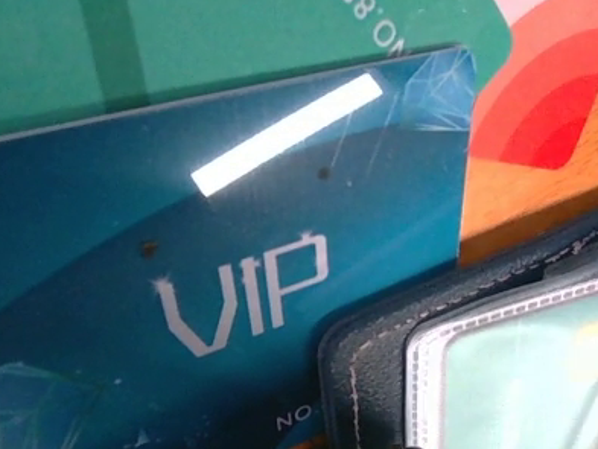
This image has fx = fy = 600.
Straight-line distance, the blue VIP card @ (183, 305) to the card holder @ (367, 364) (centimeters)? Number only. 2.8
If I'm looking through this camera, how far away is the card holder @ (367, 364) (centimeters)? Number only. 8.0
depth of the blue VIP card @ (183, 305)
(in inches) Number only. 2.6
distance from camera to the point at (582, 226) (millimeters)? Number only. 93
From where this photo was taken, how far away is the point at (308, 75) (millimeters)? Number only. 63
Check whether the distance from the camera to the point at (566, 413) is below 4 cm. no
